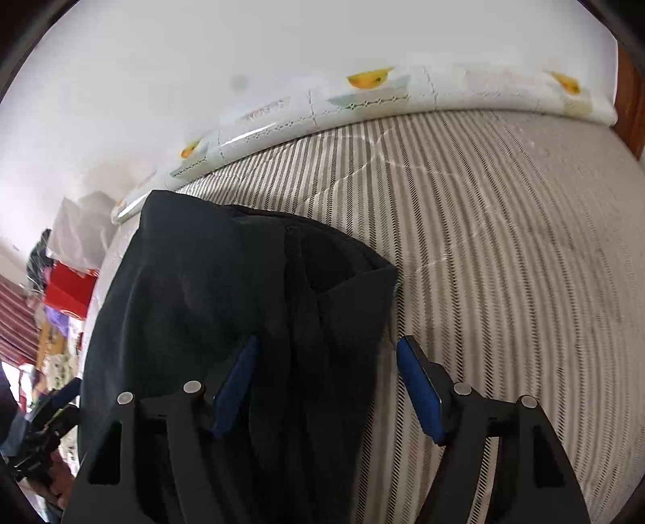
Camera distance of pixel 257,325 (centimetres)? Around 11.6 centimetres
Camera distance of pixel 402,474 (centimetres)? Around 9.2 centimetres
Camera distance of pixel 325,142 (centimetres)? Around 23.2 centimetres
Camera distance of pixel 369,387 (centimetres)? Around 11.4 centimetres
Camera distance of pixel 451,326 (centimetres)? Around 11.9 centimetres
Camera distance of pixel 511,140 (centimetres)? Around 15.4 centimetres
